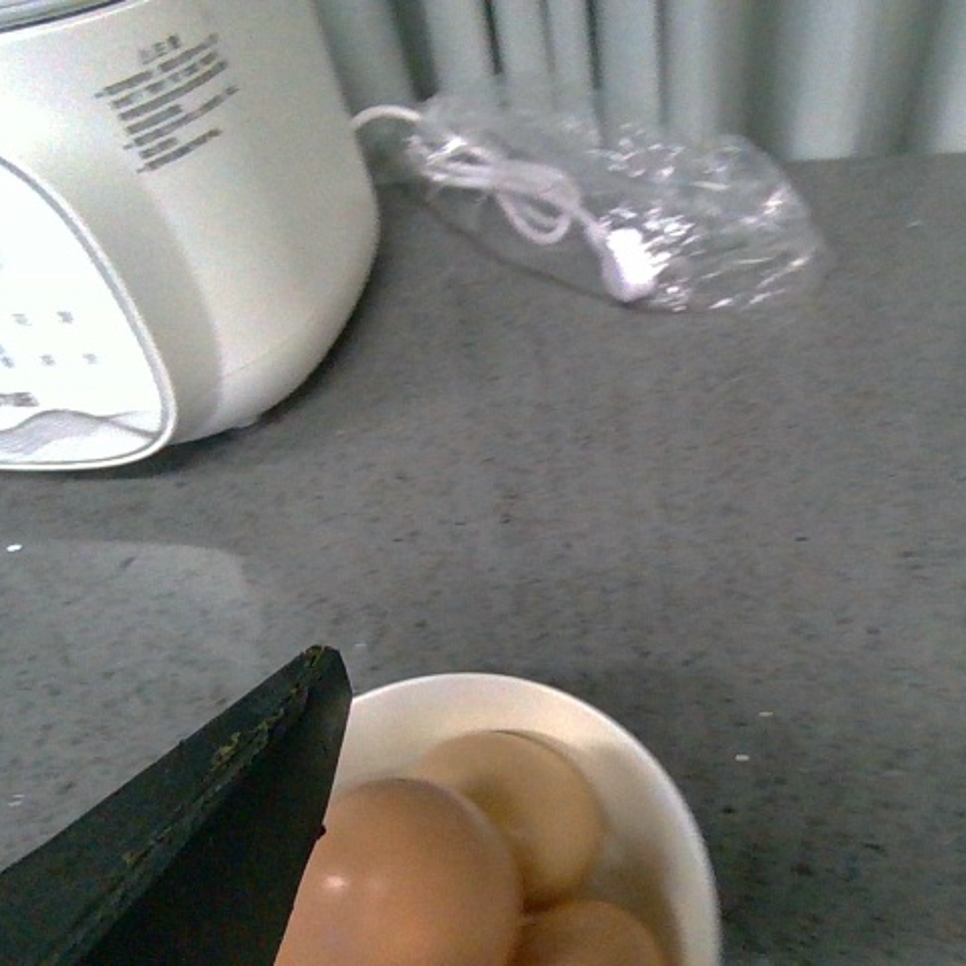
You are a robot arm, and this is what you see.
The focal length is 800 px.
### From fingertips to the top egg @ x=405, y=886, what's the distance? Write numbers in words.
Three inches

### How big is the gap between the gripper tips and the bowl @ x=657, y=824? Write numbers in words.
Four inches

